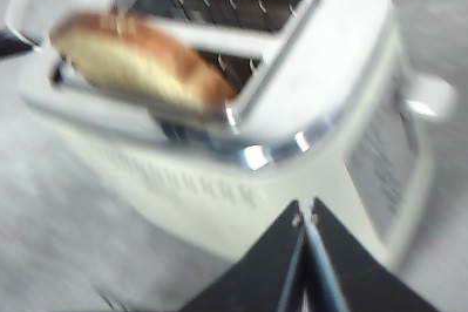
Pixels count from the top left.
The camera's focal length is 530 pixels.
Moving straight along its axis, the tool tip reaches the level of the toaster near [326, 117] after 14cm.
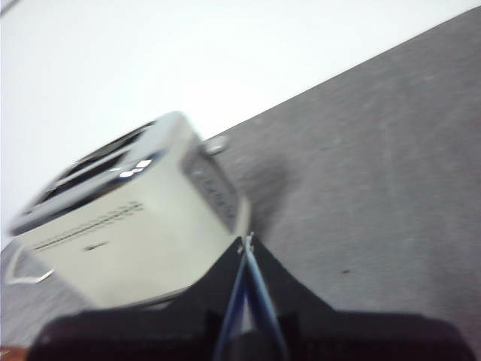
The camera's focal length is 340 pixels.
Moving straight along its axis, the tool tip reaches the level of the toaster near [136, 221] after 21cm.
